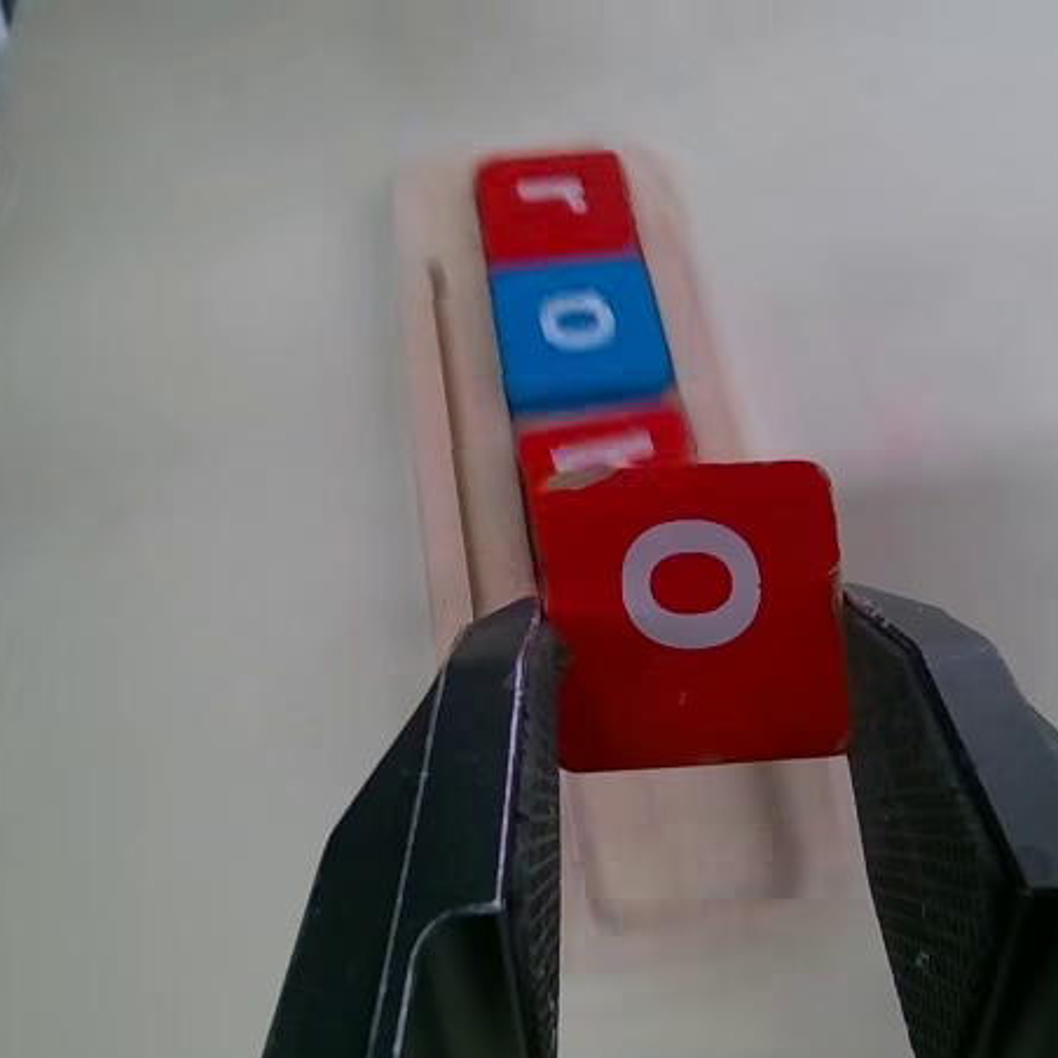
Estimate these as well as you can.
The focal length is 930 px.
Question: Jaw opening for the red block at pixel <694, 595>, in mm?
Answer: 30 mm

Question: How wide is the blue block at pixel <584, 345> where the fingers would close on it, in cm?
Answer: Best guess: 3.1 cm.

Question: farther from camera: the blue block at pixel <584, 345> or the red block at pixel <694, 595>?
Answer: The farther one is the blue block.

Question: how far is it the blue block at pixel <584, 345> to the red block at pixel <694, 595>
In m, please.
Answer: Just about 0.091 m.

